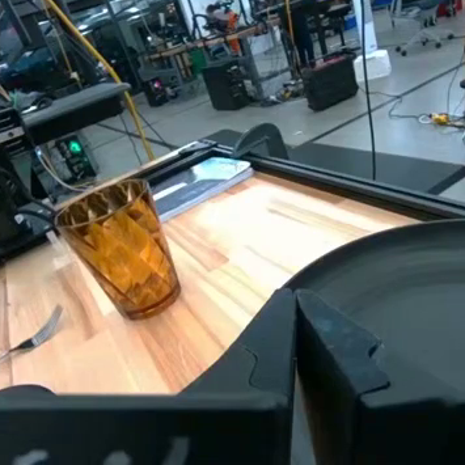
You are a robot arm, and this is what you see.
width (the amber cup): 7.5 centimeters
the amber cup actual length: 12.8 centimeters
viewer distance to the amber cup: 35.5 centimeters
